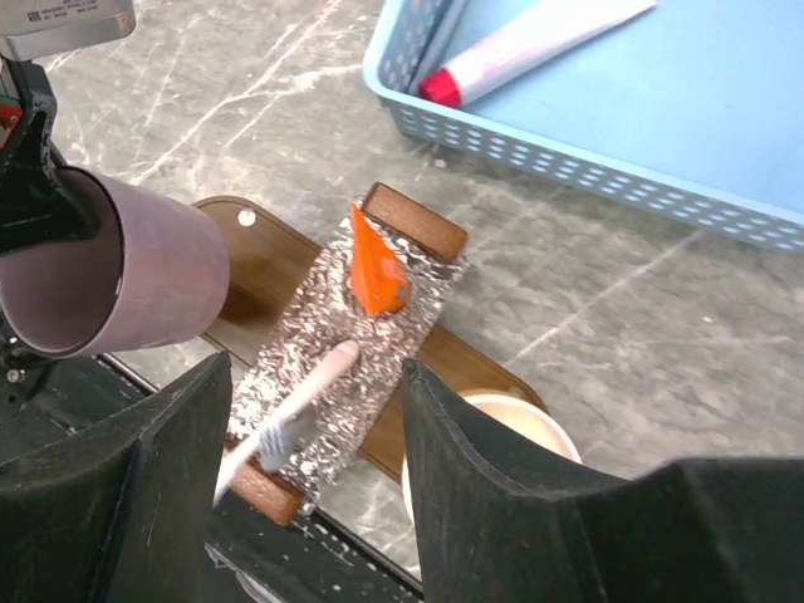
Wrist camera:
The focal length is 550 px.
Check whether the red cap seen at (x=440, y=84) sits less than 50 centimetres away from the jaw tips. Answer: Yes.
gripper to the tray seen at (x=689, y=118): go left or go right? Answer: Right.
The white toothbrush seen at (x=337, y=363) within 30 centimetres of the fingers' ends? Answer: Yes.
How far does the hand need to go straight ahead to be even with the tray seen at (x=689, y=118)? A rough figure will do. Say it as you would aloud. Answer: Twenty-four centimetres.
